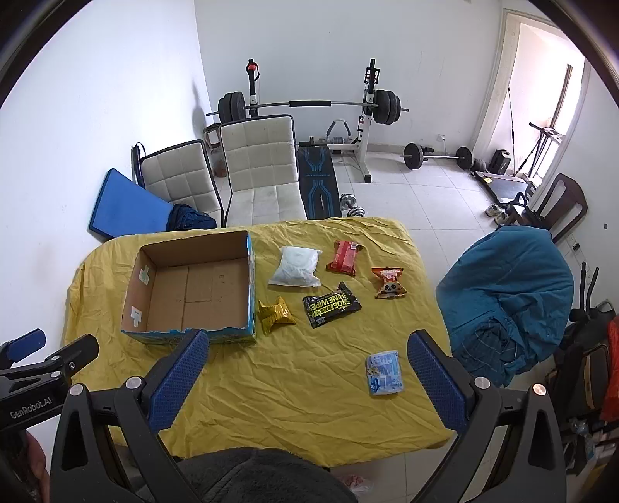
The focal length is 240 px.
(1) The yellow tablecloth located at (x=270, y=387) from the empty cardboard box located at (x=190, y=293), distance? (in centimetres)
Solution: approximately 32.3 cm
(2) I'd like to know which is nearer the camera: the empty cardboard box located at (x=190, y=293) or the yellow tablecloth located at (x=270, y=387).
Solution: the yellow tablecloth
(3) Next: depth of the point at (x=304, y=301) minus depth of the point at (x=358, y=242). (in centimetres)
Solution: approximately -9.4 cm
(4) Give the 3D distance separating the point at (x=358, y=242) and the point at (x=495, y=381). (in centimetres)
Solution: approximately 78.3 cm
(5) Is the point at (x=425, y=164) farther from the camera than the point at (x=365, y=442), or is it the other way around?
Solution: the point at (x=425, y=164)
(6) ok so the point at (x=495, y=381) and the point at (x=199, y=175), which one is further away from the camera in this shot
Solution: the point at (x=199, y=175)
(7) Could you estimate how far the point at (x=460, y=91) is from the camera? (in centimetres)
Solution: approximately 162.8 cm
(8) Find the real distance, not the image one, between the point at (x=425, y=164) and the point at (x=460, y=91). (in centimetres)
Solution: approximately 99.6 cm
